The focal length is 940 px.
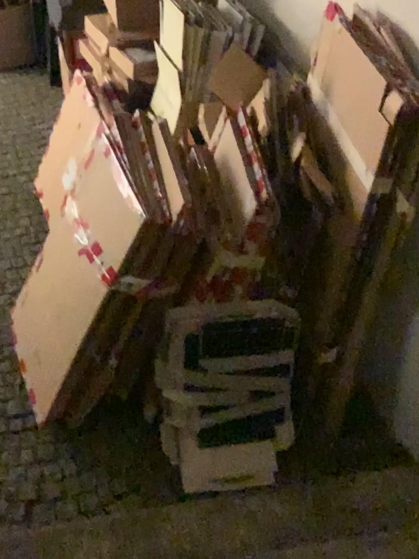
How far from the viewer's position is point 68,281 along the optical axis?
3.12m

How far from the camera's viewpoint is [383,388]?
3168 mm

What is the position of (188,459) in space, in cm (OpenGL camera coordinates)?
(-7, -55, -292)

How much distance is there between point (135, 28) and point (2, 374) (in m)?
1.49

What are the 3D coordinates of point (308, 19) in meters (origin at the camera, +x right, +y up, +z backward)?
(0.33, 0.88, -3.19)

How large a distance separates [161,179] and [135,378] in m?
0.70

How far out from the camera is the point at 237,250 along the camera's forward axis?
2.79 m

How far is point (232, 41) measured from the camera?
3218mm

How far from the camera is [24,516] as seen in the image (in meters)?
2.79

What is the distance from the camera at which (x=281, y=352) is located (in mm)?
2918

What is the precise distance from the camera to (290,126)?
295 cm

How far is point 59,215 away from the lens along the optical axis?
3466 mm

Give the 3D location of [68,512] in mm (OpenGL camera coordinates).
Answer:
(-423, -698, -2815)

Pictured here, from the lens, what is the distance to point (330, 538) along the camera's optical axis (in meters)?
2.56
